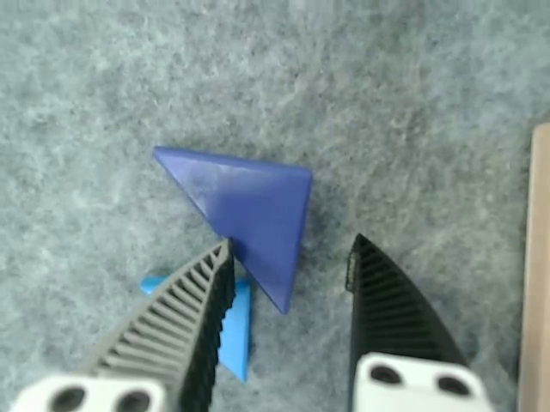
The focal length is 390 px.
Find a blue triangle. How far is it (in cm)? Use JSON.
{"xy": [253, 201], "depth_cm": 10.6}
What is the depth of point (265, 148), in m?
0.111
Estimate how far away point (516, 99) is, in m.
0.110
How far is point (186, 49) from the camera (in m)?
0.106
